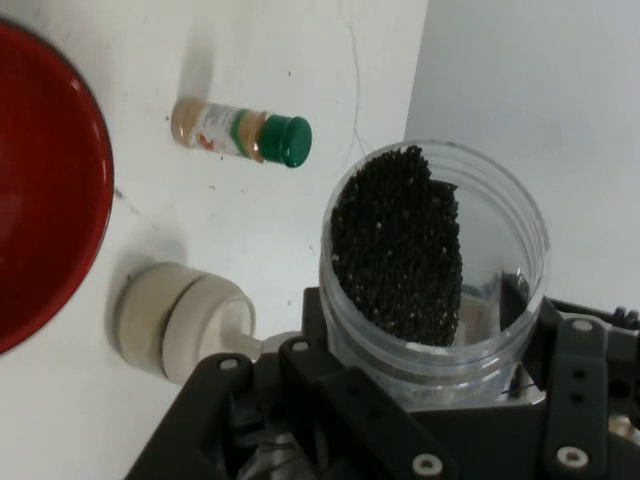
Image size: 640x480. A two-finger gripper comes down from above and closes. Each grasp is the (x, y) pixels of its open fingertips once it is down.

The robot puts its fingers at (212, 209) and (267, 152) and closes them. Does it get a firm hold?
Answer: No

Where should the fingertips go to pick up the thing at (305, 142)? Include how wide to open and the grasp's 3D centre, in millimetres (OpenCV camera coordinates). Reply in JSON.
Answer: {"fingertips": [[257, 177], [270, 96]], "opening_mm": 58, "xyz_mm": [-41, -73, 433]}

